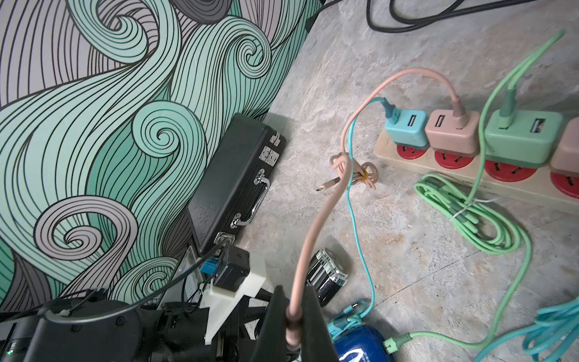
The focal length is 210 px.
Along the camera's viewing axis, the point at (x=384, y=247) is 27.1 cm out.
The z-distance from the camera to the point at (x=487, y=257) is 20.7 cm.
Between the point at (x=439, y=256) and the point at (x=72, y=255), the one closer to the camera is the point at (x=439, y=256).
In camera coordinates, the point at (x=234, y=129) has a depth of 53.2 cm.
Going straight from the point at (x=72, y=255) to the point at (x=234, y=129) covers 46.6 cm.
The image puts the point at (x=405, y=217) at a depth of 26.5 cm.
